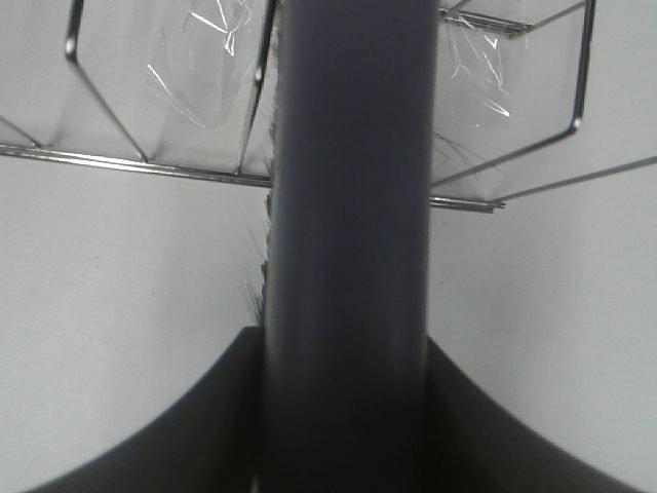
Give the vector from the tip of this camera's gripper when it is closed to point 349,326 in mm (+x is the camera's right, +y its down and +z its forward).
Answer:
(3, -15, -35)

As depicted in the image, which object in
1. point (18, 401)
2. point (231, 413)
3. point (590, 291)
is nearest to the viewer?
point (231, 413)

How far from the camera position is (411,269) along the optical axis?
0.090 metres

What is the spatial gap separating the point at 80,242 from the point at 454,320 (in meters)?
0.158

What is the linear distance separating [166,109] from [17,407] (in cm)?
12.7

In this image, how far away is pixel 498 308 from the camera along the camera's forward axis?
0.231 m

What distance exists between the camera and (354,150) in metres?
0.088

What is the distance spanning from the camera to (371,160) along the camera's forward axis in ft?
0.289

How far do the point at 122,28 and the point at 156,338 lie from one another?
12.3 centimetres

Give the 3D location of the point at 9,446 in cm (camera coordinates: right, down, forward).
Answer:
(-12.0, 8.2, 19.5)

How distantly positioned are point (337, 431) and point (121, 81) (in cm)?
17.3

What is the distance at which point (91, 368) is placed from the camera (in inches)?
7.89

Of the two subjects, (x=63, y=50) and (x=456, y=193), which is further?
(x=456, y=193)

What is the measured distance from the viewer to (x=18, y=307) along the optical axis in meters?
0.196

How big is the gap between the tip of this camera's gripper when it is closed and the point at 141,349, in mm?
113

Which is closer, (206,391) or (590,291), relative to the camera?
(206,391)

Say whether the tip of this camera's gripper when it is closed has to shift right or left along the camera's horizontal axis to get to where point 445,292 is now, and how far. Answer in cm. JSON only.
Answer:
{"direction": "right", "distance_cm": 5.1}

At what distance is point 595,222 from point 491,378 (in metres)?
0.087

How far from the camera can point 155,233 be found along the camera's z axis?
20.6 cm

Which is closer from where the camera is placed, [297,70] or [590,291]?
[297,70]

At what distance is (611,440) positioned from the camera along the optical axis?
24.1 cm

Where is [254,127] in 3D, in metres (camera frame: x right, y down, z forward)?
(-0.031, -0.042, 0.215)

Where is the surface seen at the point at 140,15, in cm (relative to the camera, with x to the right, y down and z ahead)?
(-7.5, -8.5, 20.6)

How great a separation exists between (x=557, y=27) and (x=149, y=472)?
247 millimetres

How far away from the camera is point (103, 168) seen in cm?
20.2

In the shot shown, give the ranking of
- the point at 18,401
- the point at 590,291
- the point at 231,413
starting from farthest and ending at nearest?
the point at 590,291, the point at 18,401, the point at 231,413

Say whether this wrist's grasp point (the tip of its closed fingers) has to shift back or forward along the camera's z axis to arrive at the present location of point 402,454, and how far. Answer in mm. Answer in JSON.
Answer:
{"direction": "back", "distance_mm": 34}
